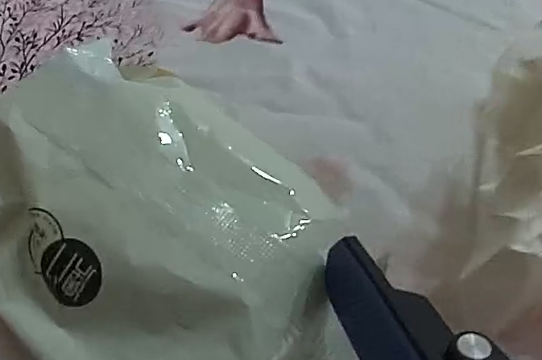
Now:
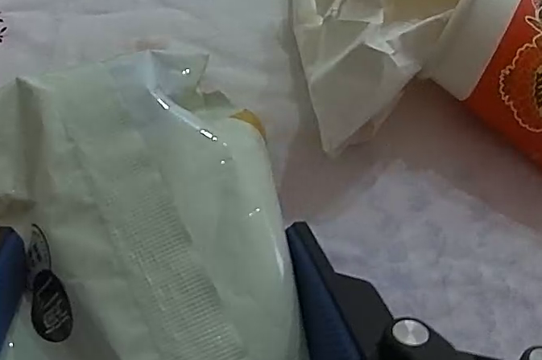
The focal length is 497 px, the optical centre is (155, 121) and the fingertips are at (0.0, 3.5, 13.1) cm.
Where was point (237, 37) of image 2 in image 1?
[416, 171]
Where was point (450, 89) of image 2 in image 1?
out of view
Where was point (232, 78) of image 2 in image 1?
[403, 222]
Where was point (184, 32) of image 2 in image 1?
[364, 155]
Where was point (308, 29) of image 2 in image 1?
[485, 190]
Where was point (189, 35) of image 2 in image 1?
[369, 160]
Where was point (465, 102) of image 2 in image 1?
out of view
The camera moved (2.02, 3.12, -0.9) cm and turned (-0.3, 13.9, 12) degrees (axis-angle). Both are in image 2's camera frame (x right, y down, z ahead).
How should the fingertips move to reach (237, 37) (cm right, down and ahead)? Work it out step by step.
Same point in image 1: (416, 171)
Lens distortion: noticeable, but triangulation still works here
Without the rotation = (416, 171) rotated by (0.3, -13.9, -12) degrees = (282, 126)
Parallax in y = 126 - 37 = 89 px
Pixels from centre = 126 - 121 = 5 px
Depth = (focal length * move down - pixels from centre * move ahead) / parallax = (497 * 3.12 - 5 * (-0.9)) / 89 = (1550.64 - (-4.5)) / 89 = 1555.14 / 89 = 17.5 cm
Right of the camera = (x - centre x) * depth / focal length = (237 - 155) * 17.5 / 497 = 2.9 cm
Down from the camera = (y - centre y) * depth / focal length = (37 - 121) * 17.5 / 497 = -3.0 cm
Offset = (right, down, depth) - fingertips = (2.9, -3.0, 17.5) - (0.0, 3.5, 13.1) = (2.9, -6.5, 4.4) cm
Between the fingers? no
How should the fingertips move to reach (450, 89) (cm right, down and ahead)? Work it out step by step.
Same point in image 1: out of view, so can't triangulate
Estimated depth ~ 13.6 cm
Right of the camera ~ 9.3 cm
Down from the camera ~ -1.0 cm
Offset = (right, down, depth) - fingertips = (9.3, -1.0, 13.6) - (0.0, 3.5, 13.1) = (9.3, -4.5, 0.5) cm
Between the fingers? no
